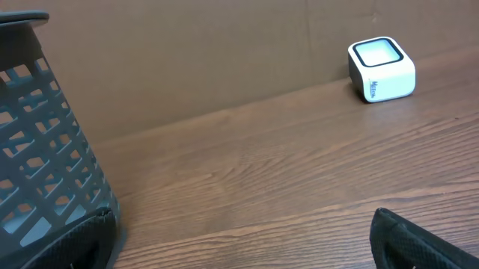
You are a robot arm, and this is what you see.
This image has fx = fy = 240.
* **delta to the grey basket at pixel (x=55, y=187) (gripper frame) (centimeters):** left 17.1, down 6.9, forward 10.7
